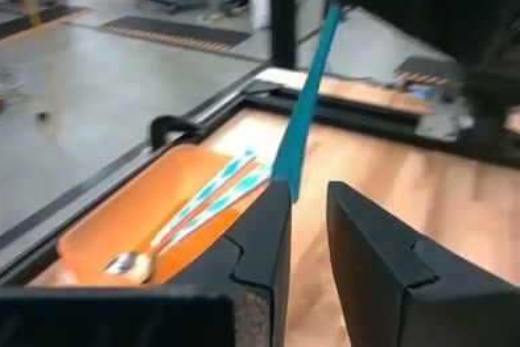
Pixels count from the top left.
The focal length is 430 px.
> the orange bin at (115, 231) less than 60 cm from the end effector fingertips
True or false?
true
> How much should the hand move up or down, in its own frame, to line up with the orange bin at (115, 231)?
17.3 cm down
